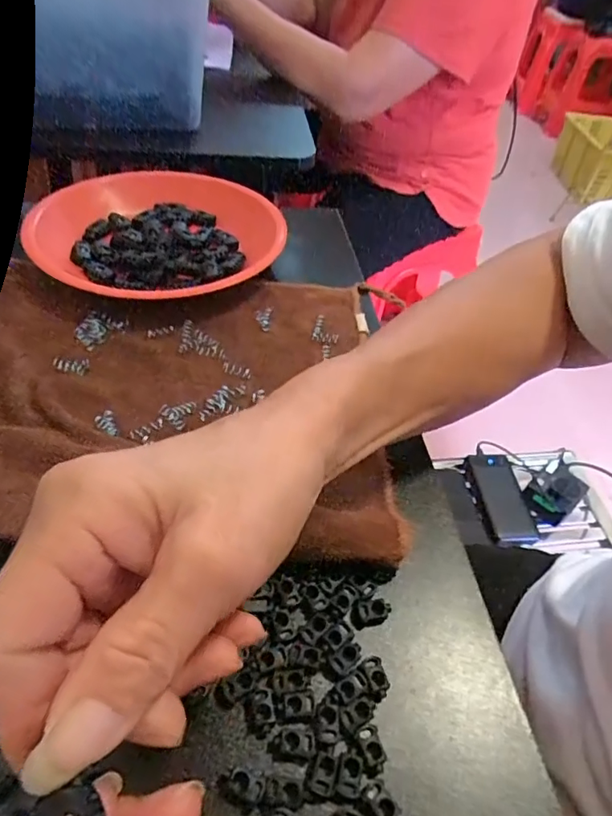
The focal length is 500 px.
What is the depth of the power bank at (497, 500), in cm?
79.9
